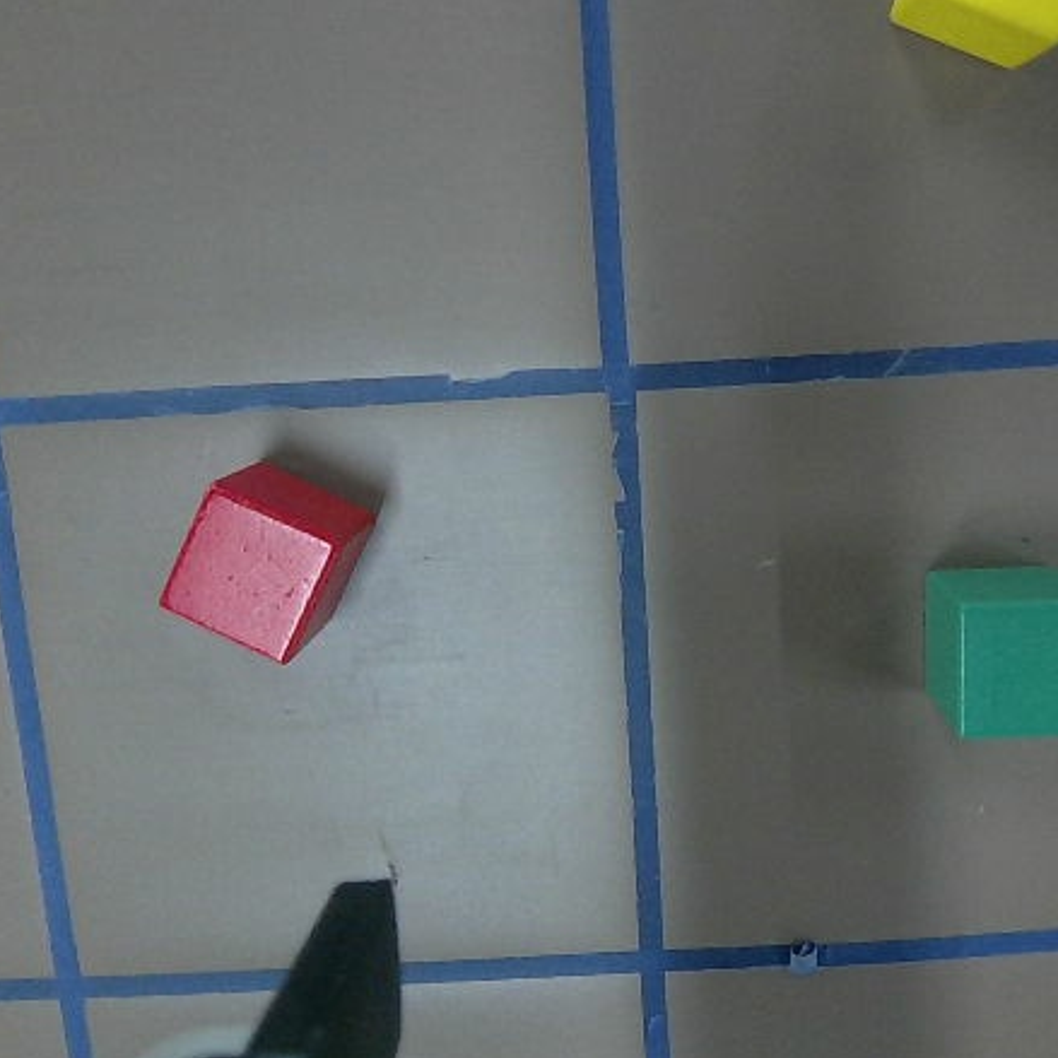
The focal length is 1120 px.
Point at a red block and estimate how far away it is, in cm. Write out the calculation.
Location: (275, 543)
Edge pixels: (231, 637), (303, 479)
Apparent size = √((303 - 231)² + (637 - 479)²) = 174 px
True size ≈ 6.4 cm
Distance = focal length · true size / apparent size = 1120 · 6.4 / 174 = 41.2 cm
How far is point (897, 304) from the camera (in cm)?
41.1
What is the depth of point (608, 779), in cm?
44.3
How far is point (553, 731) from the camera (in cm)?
44.0
